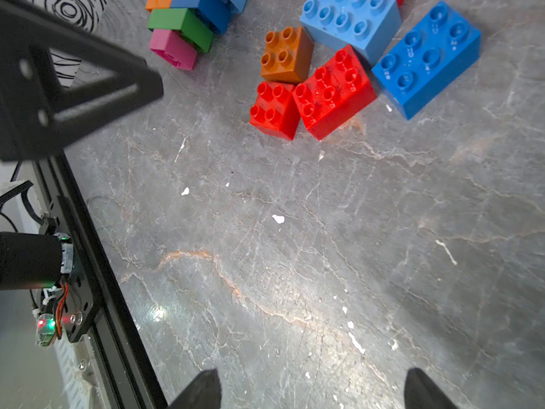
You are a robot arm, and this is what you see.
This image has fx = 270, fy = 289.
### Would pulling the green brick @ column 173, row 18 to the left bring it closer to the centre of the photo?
no

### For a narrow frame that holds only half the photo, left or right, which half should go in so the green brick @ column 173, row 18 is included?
left

